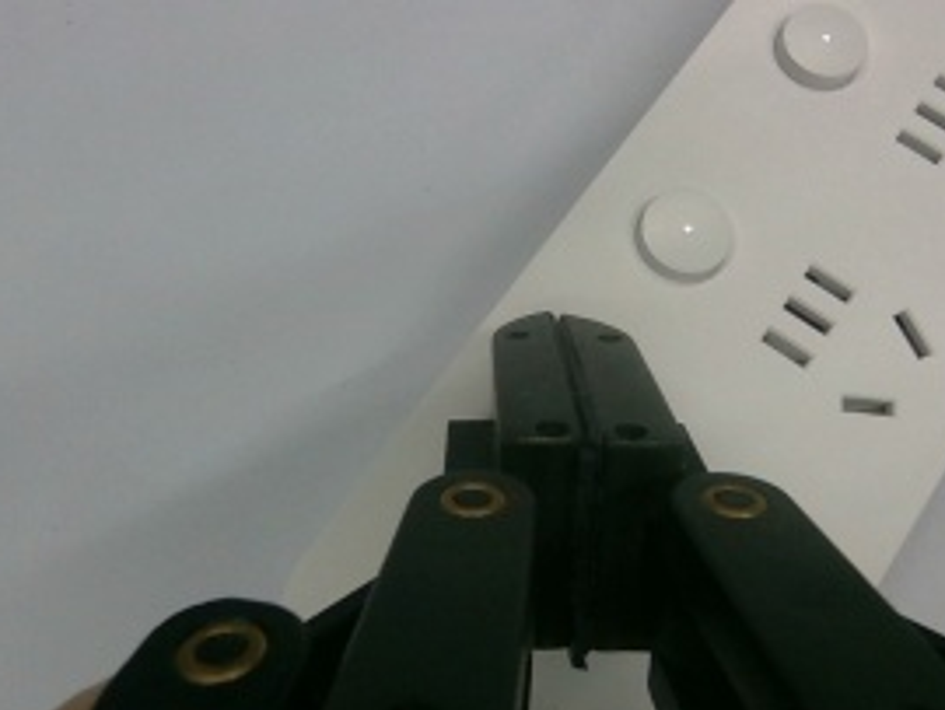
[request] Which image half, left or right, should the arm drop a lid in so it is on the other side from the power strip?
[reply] Left
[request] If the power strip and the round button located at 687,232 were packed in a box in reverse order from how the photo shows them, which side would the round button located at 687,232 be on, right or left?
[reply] Right
